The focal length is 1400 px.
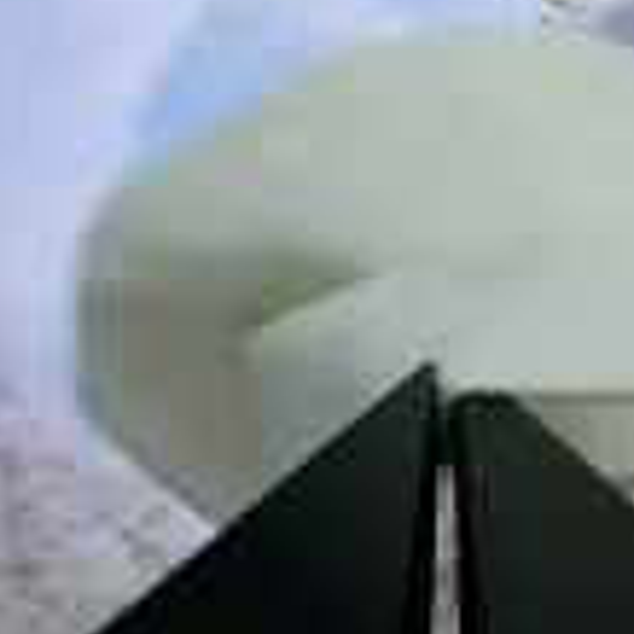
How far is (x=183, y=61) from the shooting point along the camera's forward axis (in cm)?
58.2

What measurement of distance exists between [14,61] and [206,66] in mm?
89

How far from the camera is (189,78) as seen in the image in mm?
580

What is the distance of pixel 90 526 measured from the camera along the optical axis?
0.582 metres

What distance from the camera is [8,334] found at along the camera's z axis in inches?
23.31

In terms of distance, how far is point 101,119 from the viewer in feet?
1.933

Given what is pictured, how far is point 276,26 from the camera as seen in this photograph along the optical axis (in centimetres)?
57.3

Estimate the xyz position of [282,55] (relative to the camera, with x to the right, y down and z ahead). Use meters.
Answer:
(-0.014, -0.107, 0.568)

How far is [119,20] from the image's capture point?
1.951 feet

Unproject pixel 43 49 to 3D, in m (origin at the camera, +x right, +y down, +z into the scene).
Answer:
(-0.118, -0.115, 0.604)

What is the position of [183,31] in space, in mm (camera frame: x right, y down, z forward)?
(-56, -120, 585)

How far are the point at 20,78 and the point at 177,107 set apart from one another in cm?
7.6

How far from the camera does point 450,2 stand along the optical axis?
55.0cm

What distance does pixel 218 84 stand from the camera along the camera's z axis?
57.5 cm
